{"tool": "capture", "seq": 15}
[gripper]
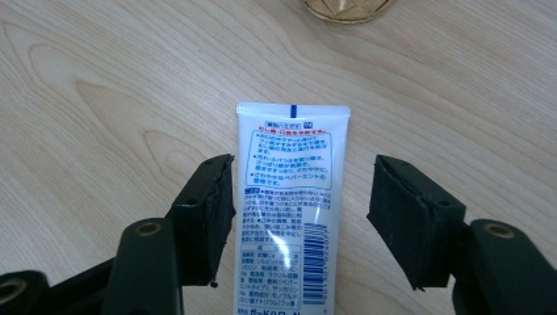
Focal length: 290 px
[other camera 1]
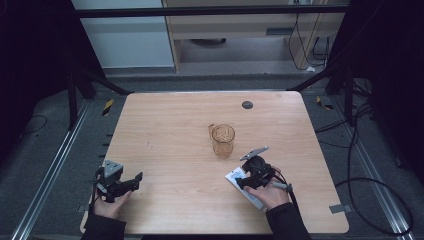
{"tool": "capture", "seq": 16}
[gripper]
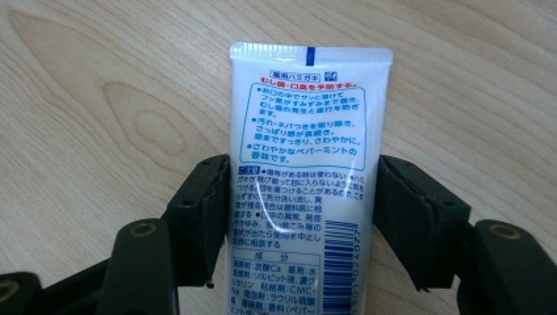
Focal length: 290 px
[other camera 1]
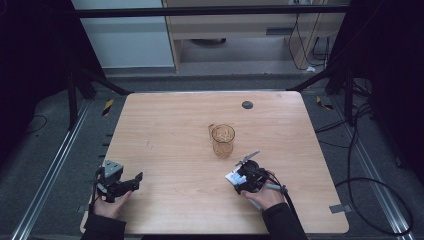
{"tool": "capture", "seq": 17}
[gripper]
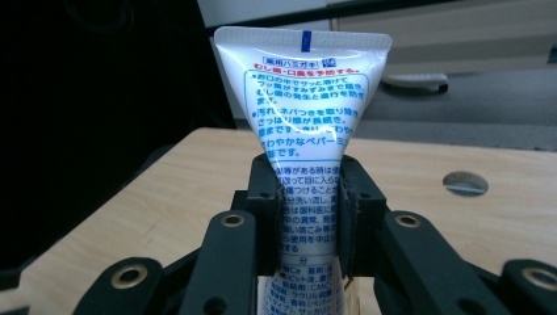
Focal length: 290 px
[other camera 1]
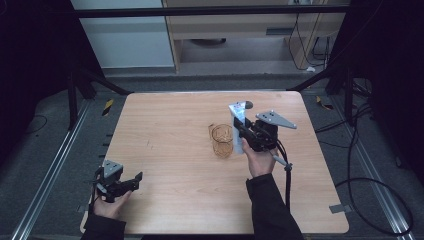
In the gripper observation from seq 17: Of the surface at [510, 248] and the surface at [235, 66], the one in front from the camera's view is the surface at [235, 66].
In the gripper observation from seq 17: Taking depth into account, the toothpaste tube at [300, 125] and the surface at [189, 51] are 156.2 centimeters apart.
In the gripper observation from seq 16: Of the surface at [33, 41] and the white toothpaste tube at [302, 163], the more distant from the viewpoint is the surface at [33, 41].
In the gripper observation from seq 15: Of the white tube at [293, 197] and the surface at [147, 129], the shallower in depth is the white tube at [293, 197].
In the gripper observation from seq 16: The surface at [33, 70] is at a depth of 12.2 centimeters.
